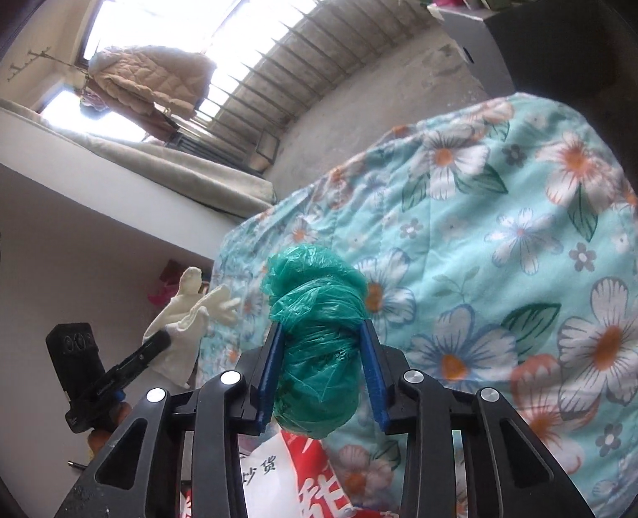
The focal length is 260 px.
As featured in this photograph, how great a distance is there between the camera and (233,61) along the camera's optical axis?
1.446 metres

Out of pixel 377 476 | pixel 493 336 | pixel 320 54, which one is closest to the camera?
pixel 493 336

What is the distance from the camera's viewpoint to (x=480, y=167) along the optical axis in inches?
5.73

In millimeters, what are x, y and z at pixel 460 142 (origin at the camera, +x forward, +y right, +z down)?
(164, 110, -92)

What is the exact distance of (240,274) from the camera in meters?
0.373

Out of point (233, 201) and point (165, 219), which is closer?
point (165, 219)

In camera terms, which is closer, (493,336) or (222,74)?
(493,336)

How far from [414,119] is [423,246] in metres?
1.045

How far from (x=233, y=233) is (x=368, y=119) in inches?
43.04

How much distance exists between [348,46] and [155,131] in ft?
4.772

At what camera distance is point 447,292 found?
0.137 m

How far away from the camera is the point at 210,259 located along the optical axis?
3.914 ft

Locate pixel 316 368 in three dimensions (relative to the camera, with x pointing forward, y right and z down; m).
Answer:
(0.103, -0.001, 0.047)

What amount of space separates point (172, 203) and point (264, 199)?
54.5cm

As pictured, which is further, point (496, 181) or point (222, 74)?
point (222, 74)

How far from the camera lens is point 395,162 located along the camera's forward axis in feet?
0.685

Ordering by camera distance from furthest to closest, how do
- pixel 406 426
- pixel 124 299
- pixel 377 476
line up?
pixel 124 299 > pixel 377 476 > pixel 406 426

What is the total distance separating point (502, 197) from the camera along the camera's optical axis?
12.8 cm

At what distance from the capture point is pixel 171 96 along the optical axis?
1.179m

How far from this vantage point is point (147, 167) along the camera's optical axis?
3.370ft

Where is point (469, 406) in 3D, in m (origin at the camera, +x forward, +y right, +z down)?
(0.062, 0.048, 0.047)

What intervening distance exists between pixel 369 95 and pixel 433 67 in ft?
1.438

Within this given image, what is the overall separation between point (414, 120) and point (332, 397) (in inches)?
45.25
